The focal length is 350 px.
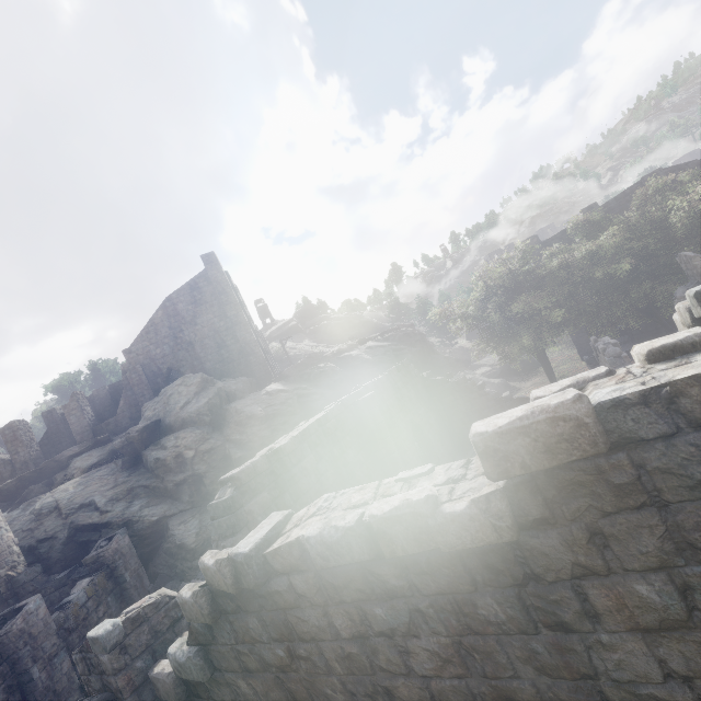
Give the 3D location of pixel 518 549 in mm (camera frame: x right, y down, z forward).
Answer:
(1283, 1517, 2674)

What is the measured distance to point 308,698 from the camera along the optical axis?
4.02 m

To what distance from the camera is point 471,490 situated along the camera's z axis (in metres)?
2.82

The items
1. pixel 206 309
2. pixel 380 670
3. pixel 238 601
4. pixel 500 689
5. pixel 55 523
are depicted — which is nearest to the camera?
pixel 500 689

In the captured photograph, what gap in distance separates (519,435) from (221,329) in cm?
3126

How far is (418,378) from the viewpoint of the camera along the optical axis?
72.8 ft

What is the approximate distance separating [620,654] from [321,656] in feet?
9.21

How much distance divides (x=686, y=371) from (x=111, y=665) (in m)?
7.91

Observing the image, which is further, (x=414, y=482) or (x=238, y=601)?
(x=238, y=601)

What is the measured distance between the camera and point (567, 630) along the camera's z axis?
2625 mm

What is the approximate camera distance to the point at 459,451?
72.2ft

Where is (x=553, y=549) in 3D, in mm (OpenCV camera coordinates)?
(1488, 1456, 2566)

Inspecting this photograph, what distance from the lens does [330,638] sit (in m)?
3.67

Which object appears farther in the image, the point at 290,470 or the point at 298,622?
the point at 290,470

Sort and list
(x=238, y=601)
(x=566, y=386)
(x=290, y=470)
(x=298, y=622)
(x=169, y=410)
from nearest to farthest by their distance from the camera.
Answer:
(x=566, y=386) < (x=298, y=622) < (x=238, y=601) < (x=290, y=470) < (x=169, y=410)

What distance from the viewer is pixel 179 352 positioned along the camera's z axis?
99.3 ft

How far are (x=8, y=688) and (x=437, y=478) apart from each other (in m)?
16.1

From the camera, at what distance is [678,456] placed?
6.98ft

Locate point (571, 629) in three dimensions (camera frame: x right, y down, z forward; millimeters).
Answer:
(1646, 2078, 2613)

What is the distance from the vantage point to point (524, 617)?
2750mm

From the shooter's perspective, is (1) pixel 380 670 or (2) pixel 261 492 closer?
(1) pixel 380 670

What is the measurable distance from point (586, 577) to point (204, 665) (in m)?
4.87

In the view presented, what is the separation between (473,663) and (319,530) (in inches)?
66.8
